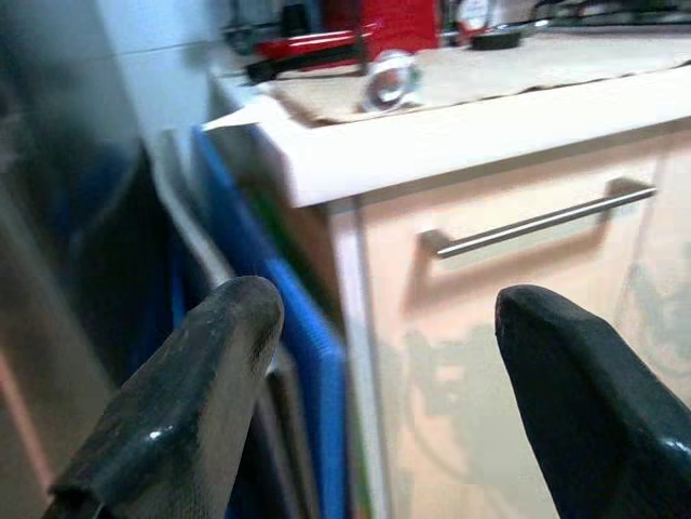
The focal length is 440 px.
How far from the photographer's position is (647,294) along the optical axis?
0.480 m

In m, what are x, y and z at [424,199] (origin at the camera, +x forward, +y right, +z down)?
(0.319, 0.055, -0.045)

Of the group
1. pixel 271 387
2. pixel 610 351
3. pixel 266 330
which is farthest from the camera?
pixel 271 387

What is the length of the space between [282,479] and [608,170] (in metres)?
0.346

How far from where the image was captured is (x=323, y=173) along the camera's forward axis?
27.2 centimetres

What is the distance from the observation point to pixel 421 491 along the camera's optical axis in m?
0.516

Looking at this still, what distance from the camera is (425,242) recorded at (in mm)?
335

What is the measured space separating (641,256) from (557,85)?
213 millimetres

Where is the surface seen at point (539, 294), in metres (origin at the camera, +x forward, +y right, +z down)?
(0.092, 0.040, 0.007)

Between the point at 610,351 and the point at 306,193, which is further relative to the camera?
the point at 306,193

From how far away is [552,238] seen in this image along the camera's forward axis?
15.04 inches

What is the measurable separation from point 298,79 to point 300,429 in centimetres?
41.0

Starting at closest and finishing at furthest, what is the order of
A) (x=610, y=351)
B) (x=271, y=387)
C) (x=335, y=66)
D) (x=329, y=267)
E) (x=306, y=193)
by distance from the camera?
(x=610, y=351), (x=271, y=387), (x=306, y=193), (x=329, y=267), (x=335, y=66)

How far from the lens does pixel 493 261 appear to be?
37.0 cm

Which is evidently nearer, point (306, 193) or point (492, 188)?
point (306, 193)

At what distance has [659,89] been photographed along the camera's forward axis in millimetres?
337

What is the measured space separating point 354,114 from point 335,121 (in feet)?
0.059

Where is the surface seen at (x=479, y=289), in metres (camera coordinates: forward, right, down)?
(0.381, 0.113, 0.024)

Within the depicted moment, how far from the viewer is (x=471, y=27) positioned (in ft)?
2.464

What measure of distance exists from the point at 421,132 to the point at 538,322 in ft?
0.729

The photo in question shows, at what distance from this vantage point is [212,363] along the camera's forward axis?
0.066m

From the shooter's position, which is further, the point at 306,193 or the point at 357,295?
the point at 357,295

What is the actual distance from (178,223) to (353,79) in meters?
0.241
